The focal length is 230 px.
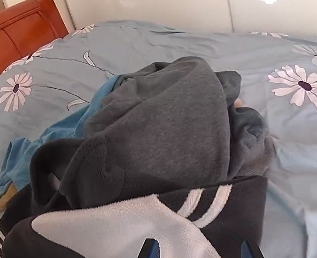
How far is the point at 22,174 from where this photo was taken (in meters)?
0.356

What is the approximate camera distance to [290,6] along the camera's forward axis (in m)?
0.978

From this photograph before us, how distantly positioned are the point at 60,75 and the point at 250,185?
2.598ft

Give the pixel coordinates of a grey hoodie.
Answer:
(170, 129)

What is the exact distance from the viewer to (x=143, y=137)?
8.69 inches

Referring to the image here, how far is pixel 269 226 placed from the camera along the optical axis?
0.216 m

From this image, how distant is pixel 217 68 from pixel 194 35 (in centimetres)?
46.0

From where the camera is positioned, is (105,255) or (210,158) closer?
(105,255)

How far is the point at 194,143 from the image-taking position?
0.227m

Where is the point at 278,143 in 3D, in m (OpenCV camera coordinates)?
(0.186, 0.016, 0.317)

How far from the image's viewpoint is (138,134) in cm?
22.2

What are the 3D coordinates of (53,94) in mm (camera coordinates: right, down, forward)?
(-368, -138, 727)

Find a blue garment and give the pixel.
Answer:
(67, 132)

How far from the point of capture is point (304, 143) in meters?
0.310

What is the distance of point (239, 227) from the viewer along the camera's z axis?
0.160 metres

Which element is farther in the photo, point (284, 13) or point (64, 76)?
point (284, 13)

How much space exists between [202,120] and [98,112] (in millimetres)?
112

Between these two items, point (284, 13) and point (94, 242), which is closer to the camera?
point (94, 242)

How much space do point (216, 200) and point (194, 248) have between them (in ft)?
0.135
